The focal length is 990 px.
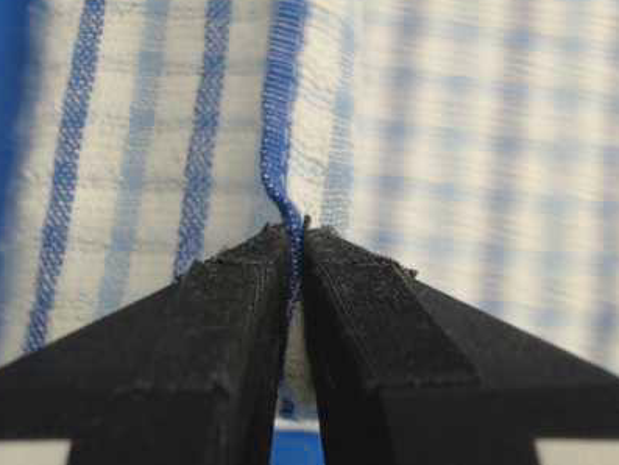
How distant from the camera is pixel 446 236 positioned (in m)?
0.231

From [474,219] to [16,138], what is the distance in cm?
10.6

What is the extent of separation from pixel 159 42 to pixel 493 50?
80 millimetres

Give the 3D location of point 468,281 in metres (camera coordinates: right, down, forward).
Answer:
(0.036, 0.011, 0.230)

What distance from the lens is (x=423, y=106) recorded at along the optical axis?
0.235 m

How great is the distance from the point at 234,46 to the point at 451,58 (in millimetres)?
52

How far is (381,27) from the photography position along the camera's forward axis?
0.773 feet

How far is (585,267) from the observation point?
236mm

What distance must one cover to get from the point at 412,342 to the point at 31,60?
0.153 m

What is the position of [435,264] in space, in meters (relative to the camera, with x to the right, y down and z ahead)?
(0.029, 0.007, 0.229)

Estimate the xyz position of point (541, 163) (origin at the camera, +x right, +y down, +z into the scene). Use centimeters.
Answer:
(5.5, -1.6, 23.8)

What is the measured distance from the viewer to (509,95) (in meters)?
0.239

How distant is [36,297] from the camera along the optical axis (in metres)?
0.212

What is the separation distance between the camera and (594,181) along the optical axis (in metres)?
0.240

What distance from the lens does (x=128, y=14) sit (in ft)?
0.739

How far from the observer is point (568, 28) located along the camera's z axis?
245mm

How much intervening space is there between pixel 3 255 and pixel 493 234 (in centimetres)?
11.1

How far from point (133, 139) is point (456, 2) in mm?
85
